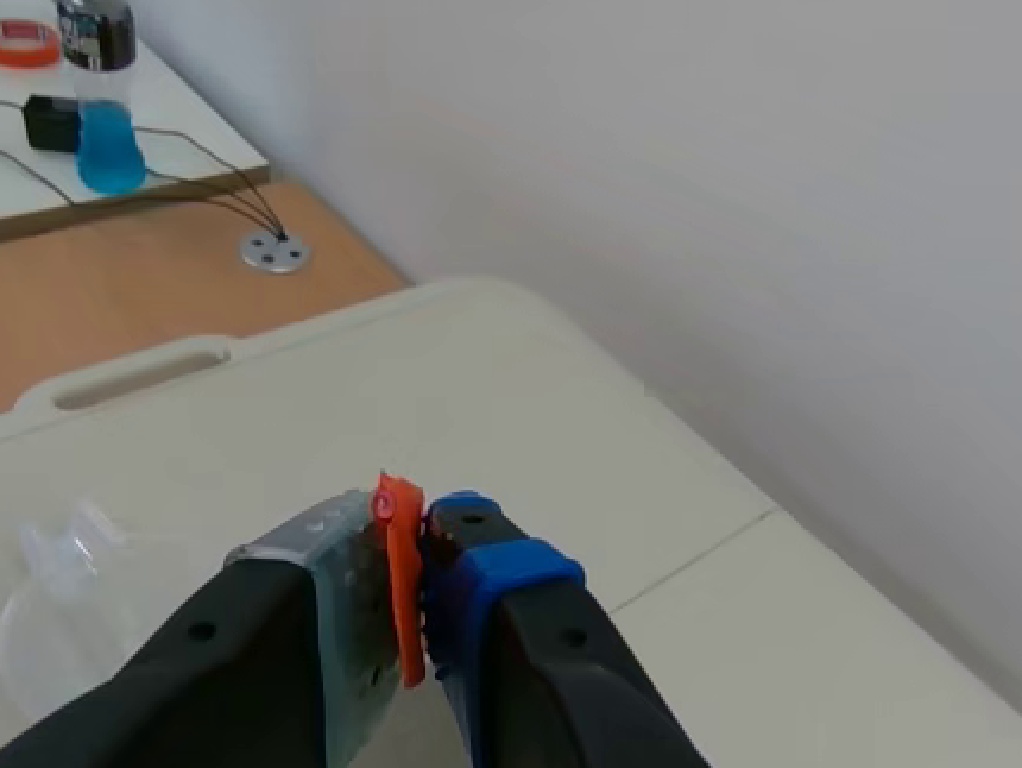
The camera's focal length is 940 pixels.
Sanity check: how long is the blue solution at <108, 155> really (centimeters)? 9.1cm
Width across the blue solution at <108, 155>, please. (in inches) 2.4in
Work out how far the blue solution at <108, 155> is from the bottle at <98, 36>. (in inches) 5.4in
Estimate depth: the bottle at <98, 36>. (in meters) 0.873m
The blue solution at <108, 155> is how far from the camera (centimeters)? 98.4cm
